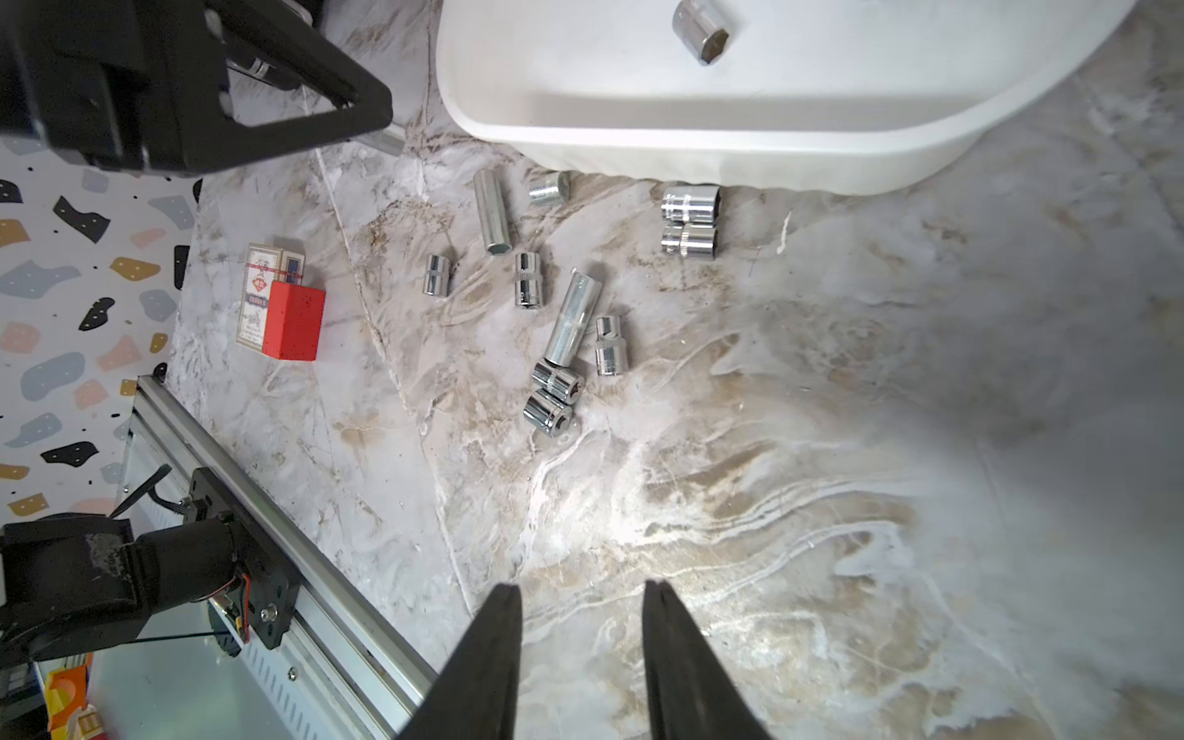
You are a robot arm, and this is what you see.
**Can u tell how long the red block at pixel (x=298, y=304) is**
About 5.8 centimetres.

